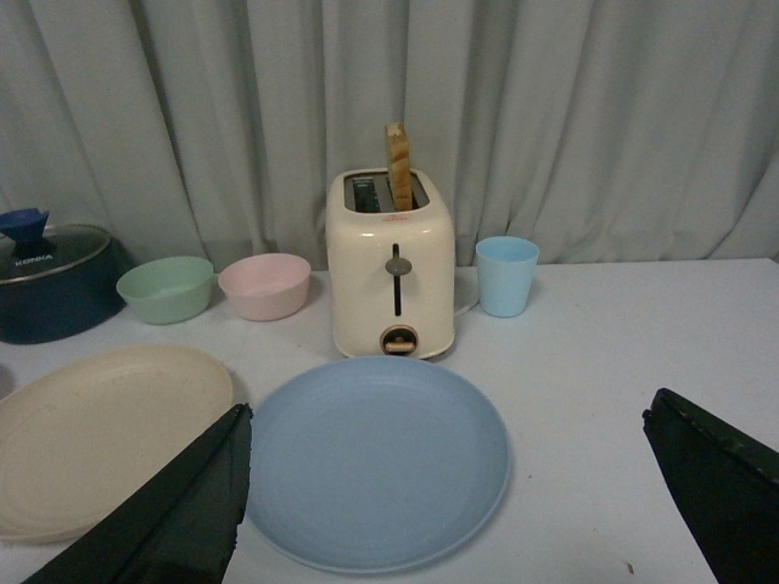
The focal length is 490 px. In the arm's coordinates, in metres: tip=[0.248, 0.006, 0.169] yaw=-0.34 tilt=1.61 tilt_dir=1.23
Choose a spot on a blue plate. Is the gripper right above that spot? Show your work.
Blue plate: at (375, 461)
Spot straight below the gripper: below the picture
Offset right in the picture ~ -0.029 m
Offset up in the picture ~ 0.226 m
Picture right, in the arm's axes = (cos(yaw), sin(yaw)) = (cos(-0.34), sin(-0.34)) = (0.943, -0.333)
Picture up, in the arm's axes = (-sin(yaw), cos(yaw)) = (0.333, 0.943)
Move = offset right * picture right + offset up * picture up = -0.029 * (0.943, -0.333) + 0.226 * (0.333, 0.943) = (0.048, 0.223) m
Target = tip + move = (0.248, 0.006) + (0.048, 0.223) = (0.296, 0.229) m
Length of the move = sqrt(0.048**2 + 0.223**2) = 0.228 m
Lined up (within 0.02 m)? 0.228 >= 0.02, so no
